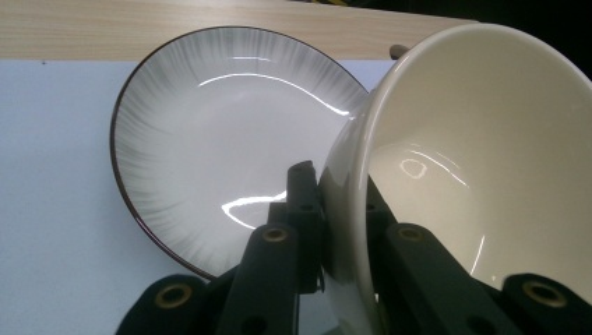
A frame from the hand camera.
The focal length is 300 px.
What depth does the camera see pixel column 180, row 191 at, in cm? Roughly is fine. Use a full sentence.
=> The range from the camera to pixel column 180, row 191 is 17 cm.
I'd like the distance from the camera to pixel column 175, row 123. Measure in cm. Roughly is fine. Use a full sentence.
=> The estimated depth of pixel column 175, row 123 from the camera is 19 cm.
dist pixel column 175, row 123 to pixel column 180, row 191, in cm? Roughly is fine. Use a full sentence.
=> The distance of pixel column 175, row 123 from pixel column 180, row 191 is about 5 cm.
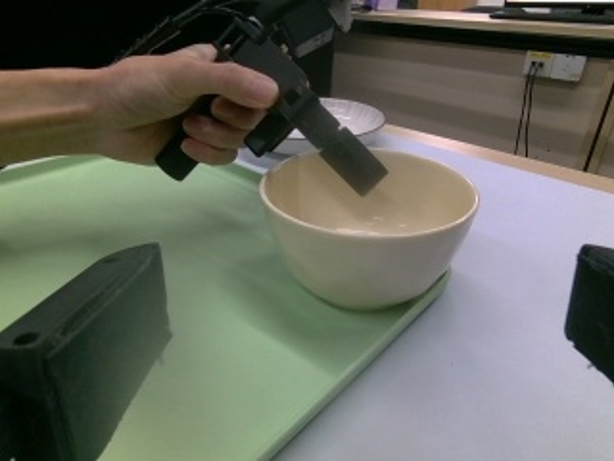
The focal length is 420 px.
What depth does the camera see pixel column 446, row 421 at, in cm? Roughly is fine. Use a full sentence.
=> The range from the camera to pixel column 446, row 421 is 18 cm.
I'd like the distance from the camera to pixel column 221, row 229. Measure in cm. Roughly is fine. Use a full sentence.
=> The estimated depth of pixel column 221, row 229 from the camera is 32 cm.
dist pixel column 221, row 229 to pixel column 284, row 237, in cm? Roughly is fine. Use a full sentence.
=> The distance of pixel column 221, row 229 from pixel column 284, row 237 is about 11 cm.
